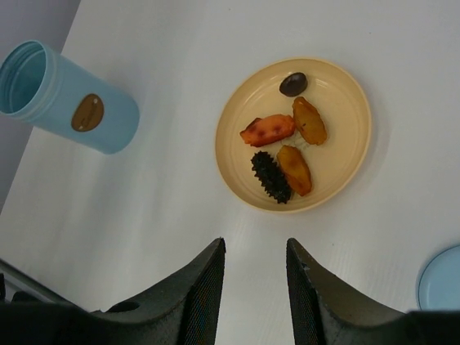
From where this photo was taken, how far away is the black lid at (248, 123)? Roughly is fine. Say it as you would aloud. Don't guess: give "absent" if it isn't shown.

absent

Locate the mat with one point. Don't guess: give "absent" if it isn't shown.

absent

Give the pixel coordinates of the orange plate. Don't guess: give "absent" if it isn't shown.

(347, 159)

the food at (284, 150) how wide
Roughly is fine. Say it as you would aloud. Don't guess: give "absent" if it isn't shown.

twenty-eight millimetres

